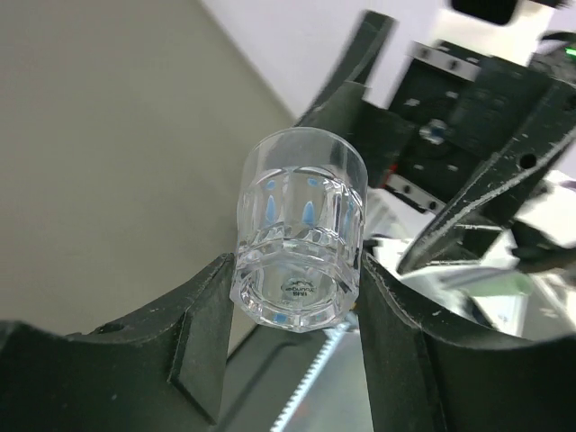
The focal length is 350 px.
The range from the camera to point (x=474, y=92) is 197 mm.
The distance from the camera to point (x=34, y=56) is 539 mm.
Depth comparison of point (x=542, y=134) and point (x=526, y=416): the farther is point (x=542, y=134).
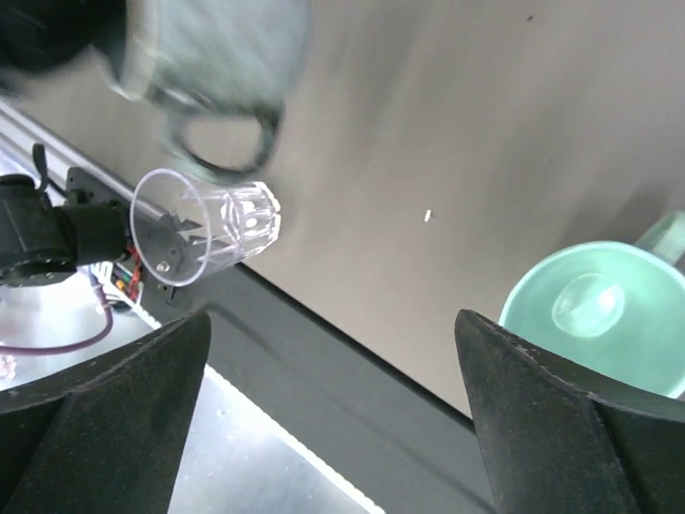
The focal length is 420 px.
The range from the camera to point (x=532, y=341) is 248 mm.
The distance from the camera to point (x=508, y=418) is 104 mm.
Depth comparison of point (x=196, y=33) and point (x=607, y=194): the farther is point (x=607, y=194).
